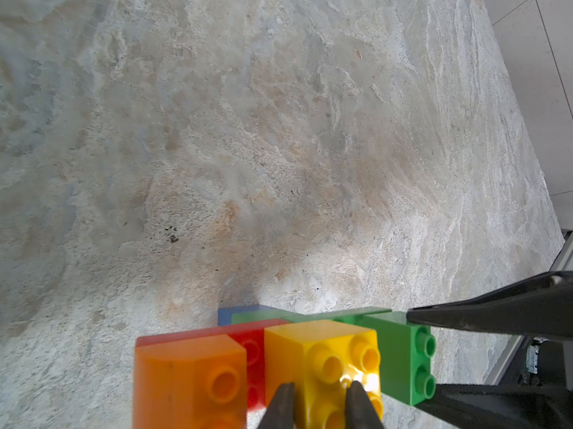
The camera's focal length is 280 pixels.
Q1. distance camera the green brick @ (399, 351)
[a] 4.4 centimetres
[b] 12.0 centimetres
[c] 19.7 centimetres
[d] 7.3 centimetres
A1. [b]

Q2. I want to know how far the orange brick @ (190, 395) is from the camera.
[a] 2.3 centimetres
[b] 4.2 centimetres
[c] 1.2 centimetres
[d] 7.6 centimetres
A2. [d]

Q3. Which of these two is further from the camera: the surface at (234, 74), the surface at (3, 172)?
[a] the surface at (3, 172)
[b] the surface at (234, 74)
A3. [b]

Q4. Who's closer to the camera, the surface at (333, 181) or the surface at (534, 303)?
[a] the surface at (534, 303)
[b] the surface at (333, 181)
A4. [a]

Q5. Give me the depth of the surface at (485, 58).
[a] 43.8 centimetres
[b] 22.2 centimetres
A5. [a]

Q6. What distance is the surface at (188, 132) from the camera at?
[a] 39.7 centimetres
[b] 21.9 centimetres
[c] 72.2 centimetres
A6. [b]

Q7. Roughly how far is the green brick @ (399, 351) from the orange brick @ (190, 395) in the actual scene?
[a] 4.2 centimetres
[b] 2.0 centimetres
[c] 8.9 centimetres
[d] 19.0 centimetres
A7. [c]

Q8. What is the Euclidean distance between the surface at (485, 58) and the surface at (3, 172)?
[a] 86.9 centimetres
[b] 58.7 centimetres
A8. [b]

